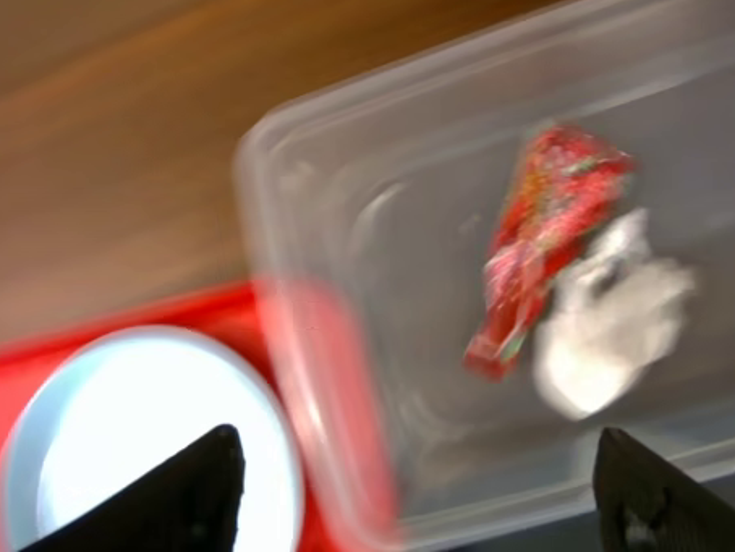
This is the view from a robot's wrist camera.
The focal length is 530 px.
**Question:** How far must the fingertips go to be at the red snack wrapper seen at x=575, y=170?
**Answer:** Around 8.9 inches to the red snack wrapper seen at x=575, y=170.

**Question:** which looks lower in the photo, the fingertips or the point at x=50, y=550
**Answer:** In the photo, the point at x=50, y=550 appears lower than the fingertips.

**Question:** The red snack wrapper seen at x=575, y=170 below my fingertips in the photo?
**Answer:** No.

